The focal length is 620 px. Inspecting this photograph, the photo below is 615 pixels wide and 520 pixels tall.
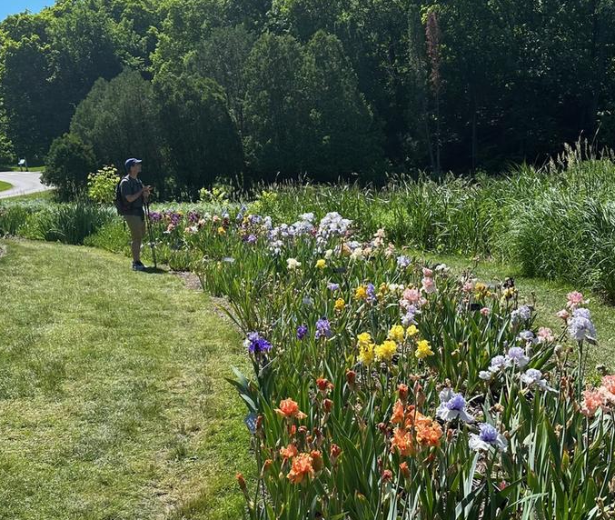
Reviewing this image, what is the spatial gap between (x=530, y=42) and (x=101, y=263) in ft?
90.4

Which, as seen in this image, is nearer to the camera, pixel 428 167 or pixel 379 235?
pixel 379 235

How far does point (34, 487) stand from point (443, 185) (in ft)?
29.7

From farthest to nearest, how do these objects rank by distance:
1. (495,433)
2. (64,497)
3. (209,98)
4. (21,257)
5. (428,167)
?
(428,167)
(209,98)
(21,257)
(64,497)
(495,433)

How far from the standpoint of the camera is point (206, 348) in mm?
5301

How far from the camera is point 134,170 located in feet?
27.8

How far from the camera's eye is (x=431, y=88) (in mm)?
31445

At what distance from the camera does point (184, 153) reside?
26299mm

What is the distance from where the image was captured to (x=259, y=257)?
20.8 feet

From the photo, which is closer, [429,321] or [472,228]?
[429,321]

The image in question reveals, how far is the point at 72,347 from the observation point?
17.1 feet

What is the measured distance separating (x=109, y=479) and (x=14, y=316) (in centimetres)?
333

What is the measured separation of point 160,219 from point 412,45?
23.4 meters

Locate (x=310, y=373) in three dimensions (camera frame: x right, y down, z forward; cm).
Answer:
(1, 63, 348)

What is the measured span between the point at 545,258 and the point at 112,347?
502 centimetres

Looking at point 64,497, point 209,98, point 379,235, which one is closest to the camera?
point 64,497

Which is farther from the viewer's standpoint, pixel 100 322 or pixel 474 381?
pixel 100 322

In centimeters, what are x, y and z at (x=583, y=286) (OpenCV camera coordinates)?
(299, 29, 681)

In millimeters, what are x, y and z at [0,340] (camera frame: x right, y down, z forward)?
(-2627, 688, 5310)

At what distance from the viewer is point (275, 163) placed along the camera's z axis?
2789cm

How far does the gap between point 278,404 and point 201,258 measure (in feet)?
17.4

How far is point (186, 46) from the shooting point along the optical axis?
125 ft

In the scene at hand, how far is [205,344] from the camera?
5.41m
